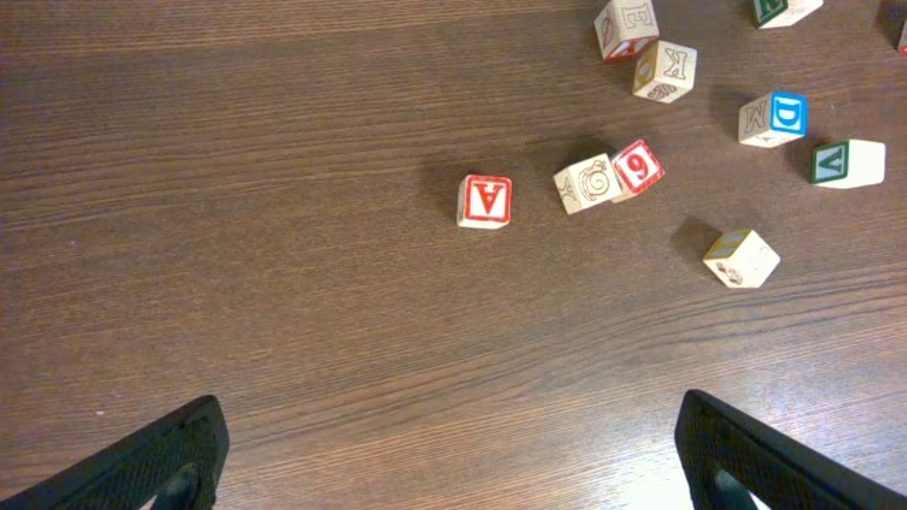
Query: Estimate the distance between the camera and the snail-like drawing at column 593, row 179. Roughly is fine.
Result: 12 in
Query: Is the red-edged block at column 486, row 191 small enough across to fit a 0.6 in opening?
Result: nope
